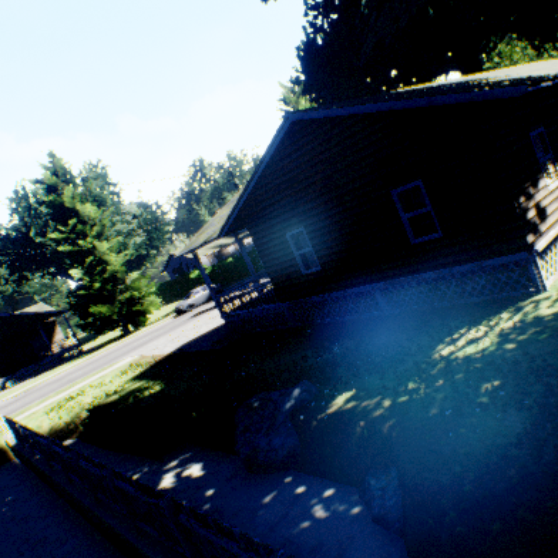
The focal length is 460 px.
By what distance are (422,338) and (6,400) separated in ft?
116

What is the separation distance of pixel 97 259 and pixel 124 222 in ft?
53.7

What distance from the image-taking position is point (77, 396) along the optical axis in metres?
24.7

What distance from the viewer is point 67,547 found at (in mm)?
11241

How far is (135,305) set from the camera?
46169mm

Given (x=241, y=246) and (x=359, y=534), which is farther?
(x=241, y=246)

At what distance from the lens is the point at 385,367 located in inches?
400

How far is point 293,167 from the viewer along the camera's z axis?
48.2 ft

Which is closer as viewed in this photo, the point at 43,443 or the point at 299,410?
the point at 299,410

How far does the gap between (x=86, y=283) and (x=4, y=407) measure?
14348mm

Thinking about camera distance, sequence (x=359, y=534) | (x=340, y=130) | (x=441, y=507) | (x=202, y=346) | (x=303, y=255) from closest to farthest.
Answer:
(x=441, y=507) → (x=359, y=534) → (x=340, y=130) → (x=303, y=255) → (x=202, y=346)

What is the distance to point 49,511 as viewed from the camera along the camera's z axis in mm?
13939

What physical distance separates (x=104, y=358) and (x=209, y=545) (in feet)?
109

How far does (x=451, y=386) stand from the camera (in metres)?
7.87

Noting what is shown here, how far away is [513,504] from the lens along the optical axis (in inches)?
196

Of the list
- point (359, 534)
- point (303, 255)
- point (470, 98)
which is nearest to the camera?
point (359, 534)

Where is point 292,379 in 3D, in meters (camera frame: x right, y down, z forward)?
(0.43, 2.66, 12.16)

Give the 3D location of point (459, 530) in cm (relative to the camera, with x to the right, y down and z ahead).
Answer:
(201, 278, 484)

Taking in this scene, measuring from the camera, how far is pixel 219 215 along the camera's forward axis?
22575 mm

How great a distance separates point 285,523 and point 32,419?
67.5ft

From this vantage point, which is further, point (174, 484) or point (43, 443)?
point (43, 443)

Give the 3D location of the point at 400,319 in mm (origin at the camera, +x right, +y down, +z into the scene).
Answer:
(3639, 1185, 13067)

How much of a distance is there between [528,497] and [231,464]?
26.0 ft
